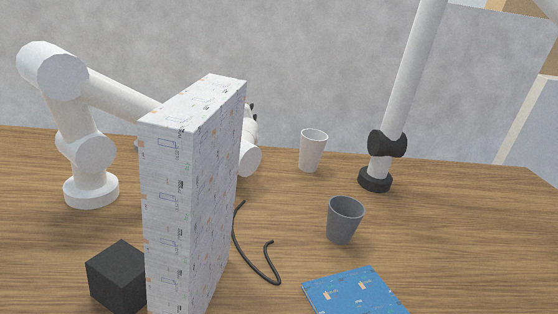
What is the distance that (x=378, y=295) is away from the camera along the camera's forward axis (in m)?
0.59

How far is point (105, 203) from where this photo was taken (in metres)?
0.69

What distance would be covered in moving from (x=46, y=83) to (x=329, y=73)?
792 millimetres

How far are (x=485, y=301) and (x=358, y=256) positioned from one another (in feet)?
0.78

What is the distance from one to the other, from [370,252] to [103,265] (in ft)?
1.60

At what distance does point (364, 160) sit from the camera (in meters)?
1.05

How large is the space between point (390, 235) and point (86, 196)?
634mm

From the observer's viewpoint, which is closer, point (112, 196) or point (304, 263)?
point (304, 263)

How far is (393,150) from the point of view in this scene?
0.84 meters

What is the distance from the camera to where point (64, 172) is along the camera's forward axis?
0.78 meters

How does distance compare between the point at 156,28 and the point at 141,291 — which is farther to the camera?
the point at 156,28

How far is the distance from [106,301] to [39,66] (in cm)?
36.3

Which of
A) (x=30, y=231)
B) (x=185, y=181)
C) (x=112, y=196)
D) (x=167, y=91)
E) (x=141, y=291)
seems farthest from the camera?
(x=167, y=91)

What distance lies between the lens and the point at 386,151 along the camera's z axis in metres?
0.84

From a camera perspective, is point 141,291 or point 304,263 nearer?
point 141,291

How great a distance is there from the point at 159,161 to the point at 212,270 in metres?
0.24

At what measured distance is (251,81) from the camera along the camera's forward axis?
108.7cm

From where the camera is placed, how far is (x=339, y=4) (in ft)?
3.28

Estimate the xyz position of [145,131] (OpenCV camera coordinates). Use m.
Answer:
(-0.123, -0.024, 0.313)

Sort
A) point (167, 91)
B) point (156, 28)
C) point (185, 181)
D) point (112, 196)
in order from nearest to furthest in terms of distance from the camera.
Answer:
point (185, 181) < point (112, 196) < point (156, 28) < point (167, 91)

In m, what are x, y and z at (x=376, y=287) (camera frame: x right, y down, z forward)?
(0.173, 0.231, 0.603)

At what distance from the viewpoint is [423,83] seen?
115.4 cm

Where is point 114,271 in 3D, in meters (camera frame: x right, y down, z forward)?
(-0.230, 0.160, 0.477)
